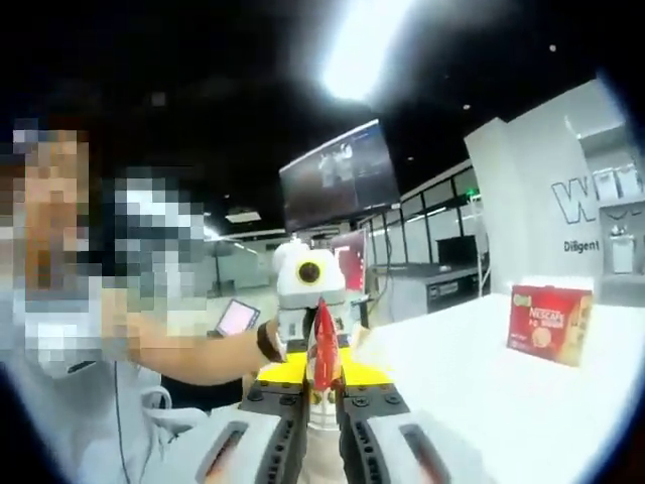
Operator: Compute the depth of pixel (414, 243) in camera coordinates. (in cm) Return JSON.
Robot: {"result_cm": 461.8}
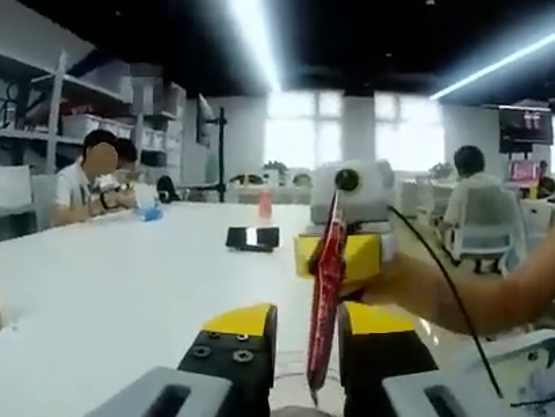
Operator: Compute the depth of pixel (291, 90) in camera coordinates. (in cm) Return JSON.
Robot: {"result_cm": 473.1}
